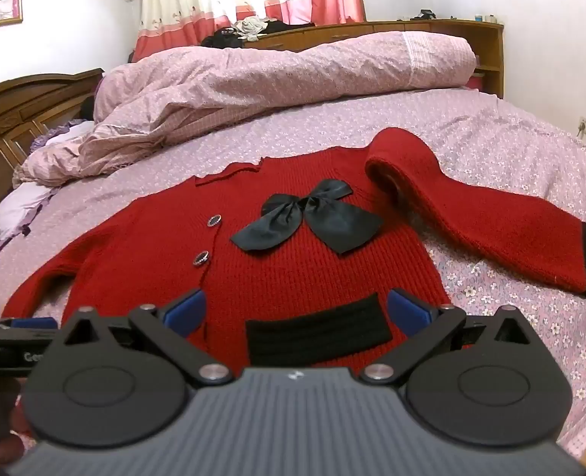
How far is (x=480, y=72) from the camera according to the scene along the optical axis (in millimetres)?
1550

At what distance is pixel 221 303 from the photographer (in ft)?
0.849

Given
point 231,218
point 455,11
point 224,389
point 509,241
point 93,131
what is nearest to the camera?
point 224,389

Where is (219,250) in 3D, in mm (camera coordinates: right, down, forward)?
(-83, 15, 313)

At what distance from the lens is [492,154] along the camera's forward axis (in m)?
0.360

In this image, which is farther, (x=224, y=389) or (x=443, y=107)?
(x=443, y=107)

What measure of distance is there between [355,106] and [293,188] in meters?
0.430

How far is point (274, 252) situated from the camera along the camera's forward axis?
0.294 meters

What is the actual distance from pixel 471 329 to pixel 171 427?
0.086 meters

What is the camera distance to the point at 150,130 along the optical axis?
710 millimetres

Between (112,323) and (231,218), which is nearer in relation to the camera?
(112,323)

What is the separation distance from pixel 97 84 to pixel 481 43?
302.1cm

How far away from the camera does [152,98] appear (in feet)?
2.513

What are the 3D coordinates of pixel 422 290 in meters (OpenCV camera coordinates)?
(0.104, 0.044, 0.210)

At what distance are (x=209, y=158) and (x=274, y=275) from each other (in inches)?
16.38

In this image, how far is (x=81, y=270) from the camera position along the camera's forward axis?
0.321m

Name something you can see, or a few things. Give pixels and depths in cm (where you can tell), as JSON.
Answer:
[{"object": "wooden headboard", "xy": [34, 98]}, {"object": "black satin bow", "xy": [312, 219], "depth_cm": 31.5}, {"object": "bed sheet", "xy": [482, 139], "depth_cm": 39.8}, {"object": "small red knit cardigan", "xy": [293, 265], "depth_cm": 27.4}, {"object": "crumpled pink duvet", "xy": [274, 76], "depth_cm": 69.1}]

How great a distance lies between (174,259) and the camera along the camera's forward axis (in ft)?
1.039
